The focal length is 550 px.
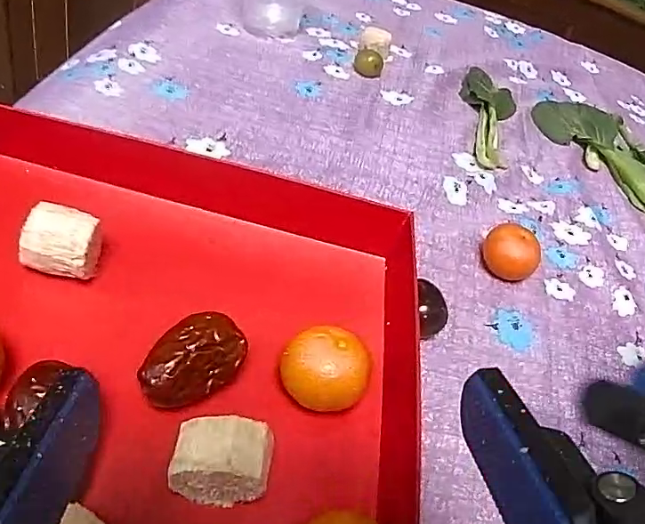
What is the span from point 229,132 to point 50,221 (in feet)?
0.525

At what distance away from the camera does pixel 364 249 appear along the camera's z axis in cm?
28.3

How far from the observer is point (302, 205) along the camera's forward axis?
0.268m

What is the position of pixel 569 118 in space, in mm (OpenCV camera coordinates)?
(235, -130, 465)

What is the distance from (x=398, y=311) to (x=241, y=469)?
0.355ft

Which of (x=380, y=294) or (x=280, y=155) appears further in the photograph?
(x=280, y=155)

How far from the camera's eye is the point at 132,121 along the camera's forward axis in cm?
32.3

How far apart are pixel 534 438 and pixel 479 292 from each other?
206 mm

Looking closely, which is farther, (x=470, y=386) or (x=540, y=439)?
(x=470, y=386)

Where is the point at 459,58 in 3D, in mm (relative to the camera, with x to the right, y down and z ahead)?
(140, -202, 510)

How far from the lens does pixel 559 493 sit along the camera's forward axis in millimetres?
76

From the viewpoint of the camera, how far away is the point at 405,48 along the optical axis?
0.504 m

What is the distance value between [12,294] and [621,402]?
0.245 meters

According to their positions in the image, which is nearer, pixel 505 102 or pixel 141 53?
pixel 141 53

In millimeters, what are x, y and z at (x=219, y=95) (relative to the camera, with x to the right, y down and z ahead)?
(-72, -118, 370)

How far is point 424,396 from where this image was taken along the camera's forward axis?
9.30 inches

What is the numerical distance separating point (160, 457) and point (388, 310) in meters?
0.123

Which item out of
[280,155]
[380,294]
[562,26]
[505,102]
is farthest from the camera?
[562,26]

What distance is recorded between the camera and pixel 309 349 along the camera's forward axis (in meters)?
0.203

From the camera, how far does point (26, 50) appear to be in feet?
4.186

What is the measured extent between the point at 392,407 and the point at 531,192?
226mm

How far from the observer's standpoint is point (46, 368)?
0.542 feet

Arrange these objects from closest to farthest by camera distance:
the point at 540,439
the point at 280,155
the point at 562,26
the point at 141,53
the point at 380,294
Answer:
the point at 540,439 → the point at 380,294 → the point at 280,155 → the point at 141,53 → the point at 562,26
